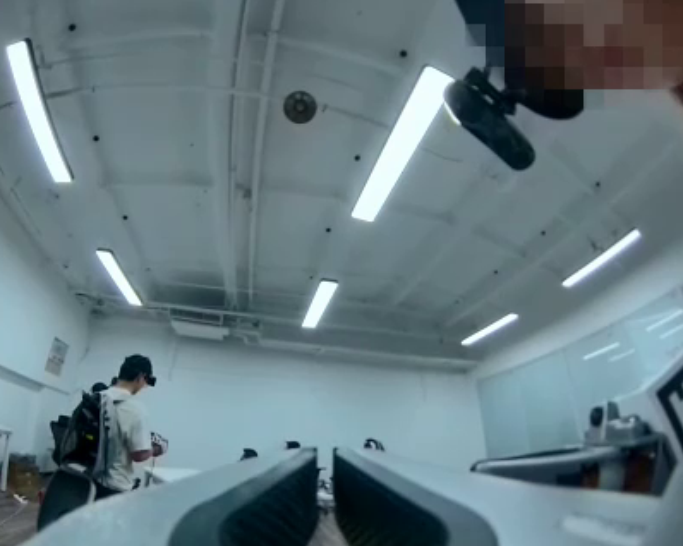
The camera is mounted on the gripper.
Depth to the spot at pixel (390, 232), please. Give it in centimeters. 324.2 cm.
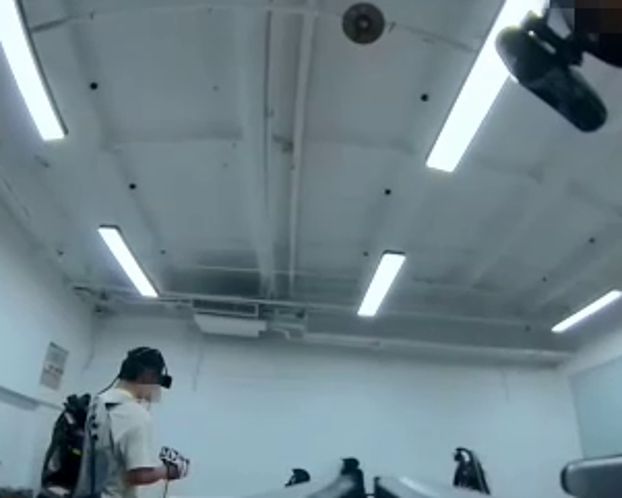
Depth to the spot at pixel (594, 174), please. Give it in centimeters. 242.7 cm.
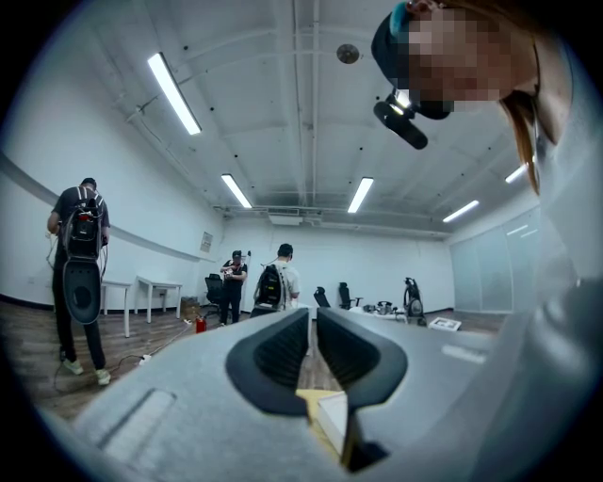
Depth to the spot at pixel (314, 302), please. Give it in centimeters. 347.8 cm.
